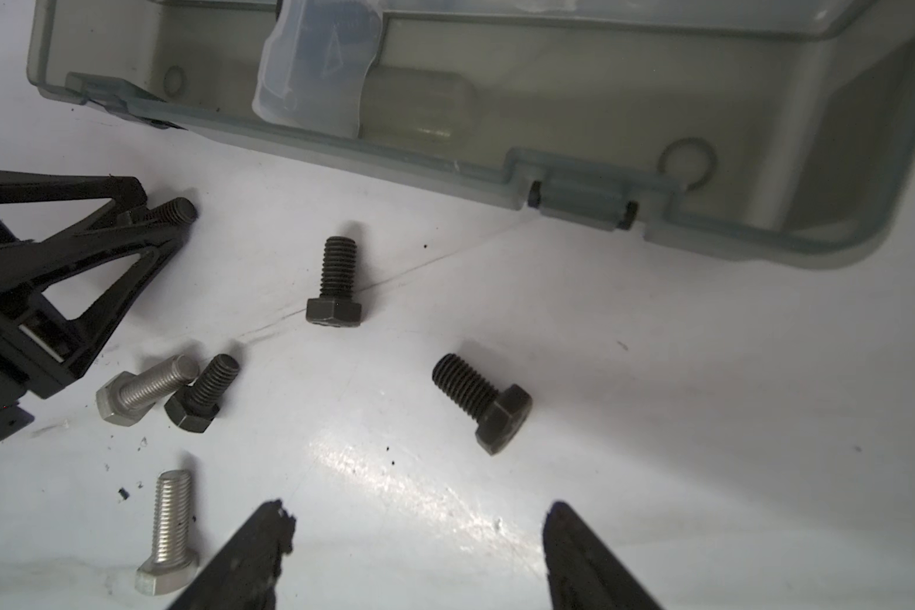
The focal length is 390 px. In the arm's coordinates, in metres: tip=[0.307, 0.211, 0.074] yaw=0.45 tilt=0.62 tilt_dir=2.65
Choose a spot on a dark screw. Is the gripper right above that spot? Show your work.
Dark screw: pixel (501, 410)
Going straight down, the gripper lands at: (468, 442)
Offset right in the image ~ 0.015 m
Offset up in the image ~ 0.018 m
Image right, in the arm's axes = (cos(yaw), sin(yaw)) = (cos(0.45), sin(0.45)) = (0.900, 0.435)
Image up, in the arm's axes = (-sin(yaw), cos(yaw)) = (-0.435, 0.900)
Move = offset right * image right + offset up * image up = 0.015 * (0.900, 0.435) + 0.018 * (-0.435, 0.900) = (0.006, 0.023) m
Target = tip + move = (0.307, 0.211) + (0.006, 0.023) = (0.313, 0.234) m
Length of the move = sqrt(0.006**2 + 0.023**2) = 0.024 m
Lined up (within 0.02 m)? 0.024 >= 0.02, so no
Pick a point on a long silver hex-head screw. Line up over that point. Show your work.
Long silver hex-head screw: pixel (165, 573)
Going straight down, the gripper lands at: (468, 442)
Offset right in the image ~ -0.144 m
Offset up in the image ~ -0.071 m
Image right, in the arm's axes = (cos(yaw), sin(yaw)) = (cos(0.45), sin(0.45)) = (0.900, 0.435)
Image up, in the arm's axes = (-sin(yaw), cos(yaw)) = (-0.435, 0.900)
Move = offset right * image right + offset up * image up = -0.144 * (0.900, 0.435) + (-0.071) * (-0.435, 0.900) = (-0.099, -0.127) m
Target = tip + move = (0.307, 0.211) + (-0.099, -0.127) = (0.208, 0.084) m
Length of the move = sqrt((-0.099)**2 + (-0.127)**2) = 0.161 m
Already lined up (within 0.02 m)? 0.161 >= 0.02, so no
